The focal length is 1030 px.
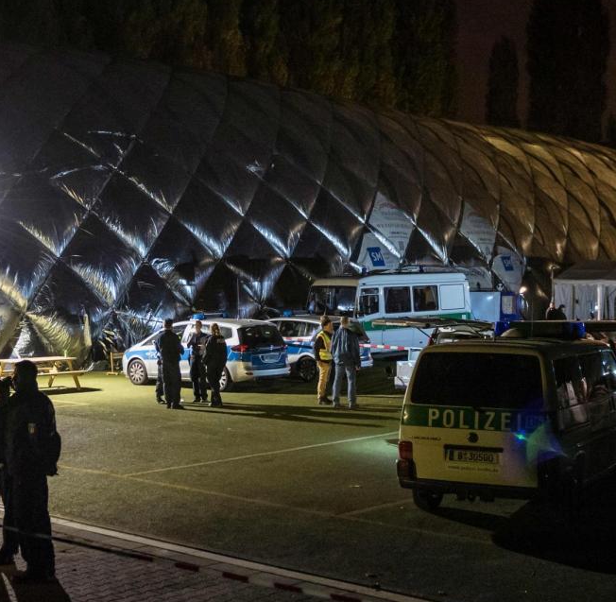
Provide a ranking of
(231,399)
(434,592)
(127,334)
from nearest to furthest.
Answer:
(434,592) → (231,399) → (127,334)

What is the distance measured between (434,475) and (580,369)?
1937 millimetres

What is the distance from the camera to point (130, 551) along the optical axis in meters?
8.73

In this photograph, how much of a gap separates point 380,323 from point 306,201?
253 inches

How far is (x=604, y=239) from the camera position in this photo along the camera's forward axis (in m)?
42.1

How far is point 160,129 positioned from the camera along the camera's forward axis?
31283 millimetres

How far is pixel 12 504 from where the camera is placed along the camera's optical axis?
844 centimetres

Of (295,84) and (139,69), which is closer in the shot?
(139,69)

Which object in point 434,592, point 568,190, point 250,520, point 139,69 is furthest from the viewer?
point 568,190

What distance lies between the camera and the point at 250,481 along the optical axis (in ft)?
39.8

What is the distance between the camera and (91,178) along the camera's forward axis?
2897 cm

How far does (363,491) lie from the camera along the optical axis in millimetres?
11515

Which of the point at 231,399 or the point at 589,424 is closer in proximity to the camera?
the point at 589,424

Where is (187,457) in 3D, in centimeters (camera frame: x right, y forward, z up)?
(-161, 1385, -210)

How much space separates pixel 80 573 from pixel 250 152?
25.4 m

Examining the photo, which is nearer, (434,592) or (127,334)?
(434,592)

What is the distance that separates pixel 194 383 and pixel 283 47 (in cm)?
5053

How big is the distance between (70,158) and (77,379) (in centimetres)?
871

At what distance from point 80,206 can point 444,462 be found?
20.4 meters

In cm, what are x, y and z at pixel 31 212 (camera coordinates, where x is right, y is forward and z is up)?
(-738, 2758, 237)

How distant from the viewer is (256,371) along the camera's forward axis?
22311 millimetres

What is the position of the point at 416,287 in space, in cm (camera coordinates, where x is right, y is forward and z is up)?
(305, 2904, 37)

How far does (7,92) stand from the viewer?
30.4 meters
